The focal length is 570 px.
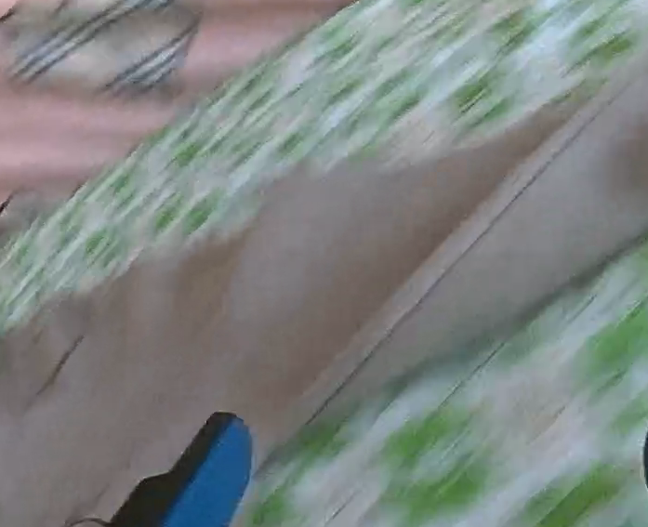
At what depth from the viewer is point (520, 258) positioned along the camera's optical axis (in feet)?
0.633

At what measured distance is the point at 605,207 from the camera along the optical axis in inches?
7.11

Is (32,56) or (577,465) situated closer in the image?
(577,465)

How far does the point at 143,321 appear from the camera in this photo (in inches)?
13.97

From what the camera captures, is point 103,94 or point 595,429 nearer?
point 595,429

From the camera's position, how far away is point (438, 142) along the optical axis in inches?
11.31

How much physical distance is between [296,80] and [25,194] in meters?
0.342

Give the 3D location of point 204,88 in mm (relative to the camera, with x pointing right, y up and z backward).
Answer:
(-119, 163, -521)

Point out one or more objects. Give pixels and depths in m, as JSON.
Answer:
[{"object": "sweater", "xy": [358, 256], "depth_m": 0.269}]

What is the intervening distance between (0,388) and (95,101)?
0.928 ft

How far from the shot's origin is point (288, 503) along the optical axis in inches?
8.27

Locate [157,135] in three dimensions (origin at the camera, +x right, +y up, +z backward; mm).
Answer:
(-166, 123, -536)

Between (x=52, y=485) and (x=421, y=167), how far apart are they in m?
0.299

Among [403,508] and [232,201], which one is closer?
[403,508]

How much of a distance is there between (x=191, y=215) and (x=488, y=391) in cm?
27.6

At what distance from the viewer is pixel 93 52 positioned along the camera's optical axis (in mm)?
490

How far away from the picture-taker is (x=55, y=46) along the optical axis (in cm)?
48.0

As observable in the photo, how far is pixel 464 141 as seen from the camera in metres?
0.275
